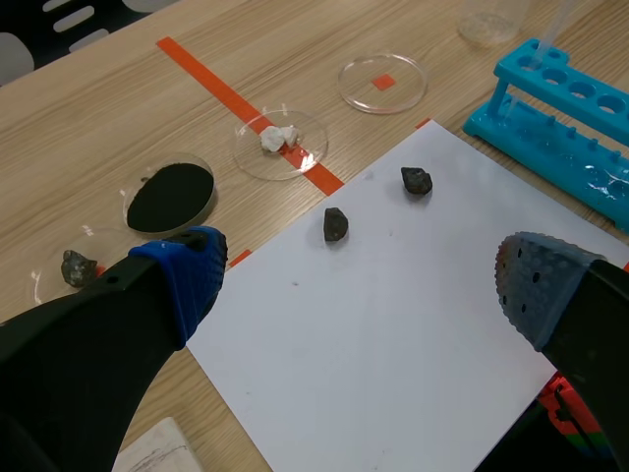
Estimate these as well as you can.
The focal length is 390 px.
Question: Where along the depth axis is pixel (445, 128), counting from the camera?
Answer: Approx. 36.9 cm

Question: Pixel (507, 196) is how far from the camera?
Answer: Approx. 32.6 cm

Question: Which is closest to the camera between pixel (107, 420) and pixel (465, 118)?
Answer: Pixel (107, 420)

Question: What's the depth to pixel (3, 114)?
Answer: Approx. 41.9 cm

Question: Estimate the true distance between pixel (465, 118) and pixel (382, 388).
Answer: Approx. 26.8 cm

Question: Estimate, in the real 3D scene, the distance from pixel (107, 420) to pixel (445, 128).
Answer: Approx. 36.5 cm

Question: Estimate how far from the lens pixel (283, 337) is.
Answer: Approx. 27.7 cm

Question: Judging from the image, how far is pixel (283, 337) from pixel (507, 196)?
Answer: Approx. 22.0 cm

